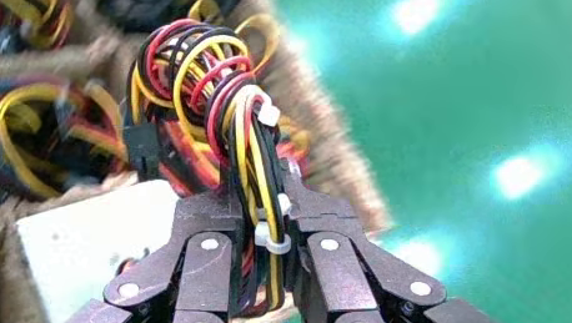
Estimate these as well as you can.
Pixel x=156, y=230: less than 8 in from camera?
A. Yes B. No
B. No
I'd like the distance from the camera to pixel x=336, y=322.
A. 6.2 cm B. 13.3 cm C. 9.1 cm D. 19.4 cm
C. 9.1 cm
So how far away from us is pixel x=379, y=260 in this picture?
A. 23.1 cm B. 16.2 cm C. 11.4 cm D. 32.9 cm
C. 11.4 cm
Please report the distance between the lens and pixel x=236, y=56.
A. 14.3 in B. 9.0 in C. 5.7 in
C. 5.7 in
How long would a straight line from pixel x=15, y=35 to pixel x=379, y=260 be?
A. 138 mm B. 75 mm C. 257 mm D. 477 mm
C. 257 mm
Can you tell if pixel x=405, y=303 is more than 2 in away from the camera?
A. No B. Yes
B. Yes
